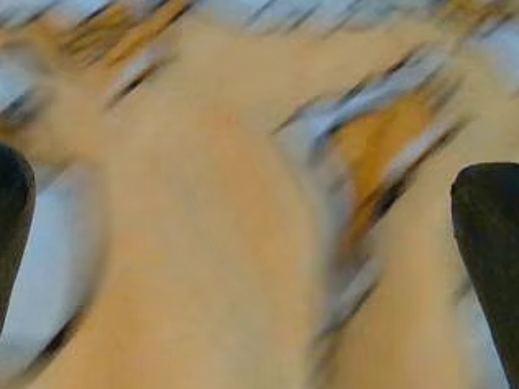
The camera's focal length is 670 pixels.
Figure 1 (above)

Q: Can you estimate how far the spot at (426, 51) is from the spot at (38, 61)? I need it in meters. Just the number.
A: 0.290
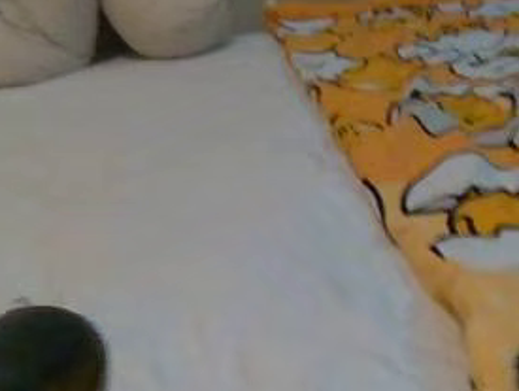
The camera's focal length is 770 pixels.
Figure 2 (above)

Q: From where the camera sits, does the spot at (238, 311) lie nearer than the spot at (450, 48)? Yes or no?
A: Yes
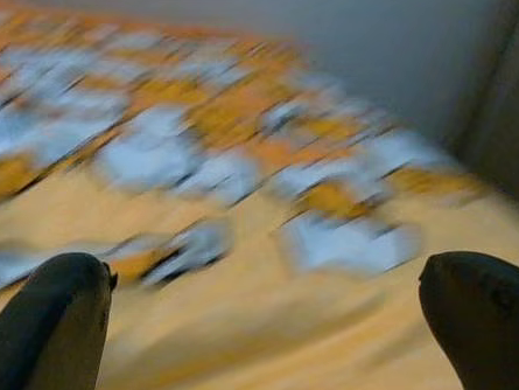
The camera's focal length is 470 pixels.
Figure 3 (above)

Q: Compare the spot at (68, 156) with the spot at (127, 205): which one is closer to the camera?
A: spot at (127, 205)
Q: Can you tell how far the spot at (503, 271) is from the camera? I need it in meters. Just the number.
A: 0.084
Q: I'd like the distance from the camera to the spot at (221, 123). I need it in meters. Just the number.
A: 0.664
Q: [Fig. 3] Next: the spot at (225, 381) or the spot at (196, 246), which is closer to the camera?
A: spot at (225, 381)
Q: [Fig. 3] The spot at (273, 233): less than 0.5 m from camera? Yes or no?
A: Yes
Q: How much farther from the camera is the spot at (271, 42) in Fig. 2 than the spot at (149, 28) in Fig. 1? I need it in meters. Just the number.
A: 0.823
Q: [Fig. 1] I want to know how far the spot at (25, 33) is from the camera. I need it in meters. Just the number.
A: 0.441
